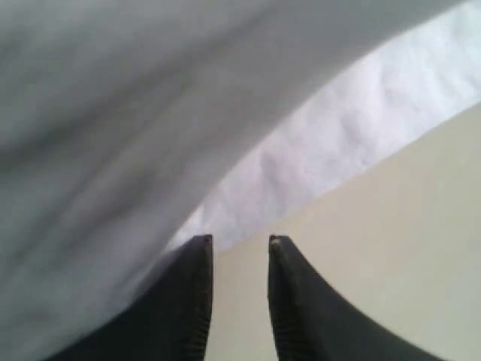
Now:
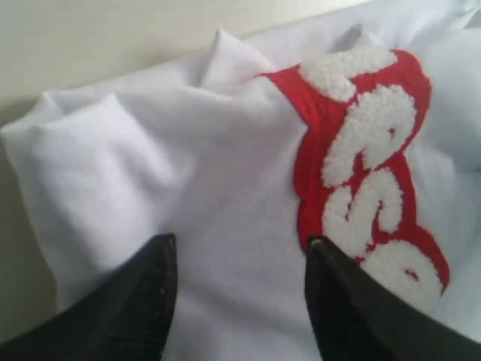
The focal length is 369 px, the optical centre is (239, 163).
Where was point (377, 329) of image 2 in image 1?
on the gripper
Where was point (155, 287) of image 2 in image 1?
on the gripper
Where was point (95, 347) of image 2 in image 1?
on the gripper
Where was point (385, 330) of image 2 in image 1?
on the gripper
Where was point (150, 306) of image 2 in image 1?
on the gripper
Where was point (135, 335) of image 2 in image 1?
on the gripper
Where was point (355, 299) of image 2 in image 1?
on the gripper
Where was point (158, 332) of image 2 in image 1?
on the gripper
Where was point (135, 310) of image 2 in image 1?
on the gripper
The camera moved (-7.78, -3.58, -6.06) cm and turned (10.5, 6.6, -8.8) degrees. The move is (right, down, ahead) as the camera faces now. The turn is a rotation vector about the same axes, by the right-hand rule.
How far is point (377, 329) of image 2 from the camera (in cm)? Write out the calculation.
In image 1: it moves with the camera, so can't triangulate
Estimated depth ≈ 6.8 cm
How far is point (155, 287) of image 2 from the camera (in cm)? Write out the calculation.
In image 1: it moves with the camera, so can't triangulate
Estimated depth ≈ 9.5 cm
